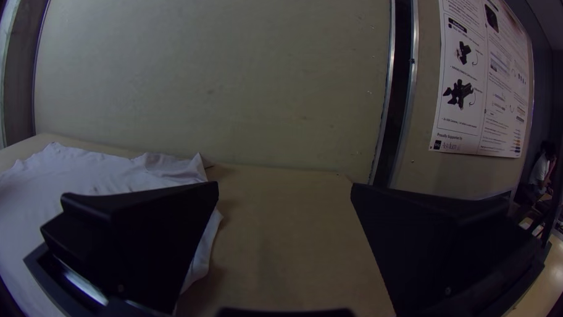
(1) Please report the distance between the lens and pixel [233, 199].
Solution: 39.1 cm
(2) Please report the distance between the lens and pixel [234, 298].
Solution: 18.8 cm
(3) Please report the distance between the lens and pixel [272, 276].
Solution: 22.8 cm
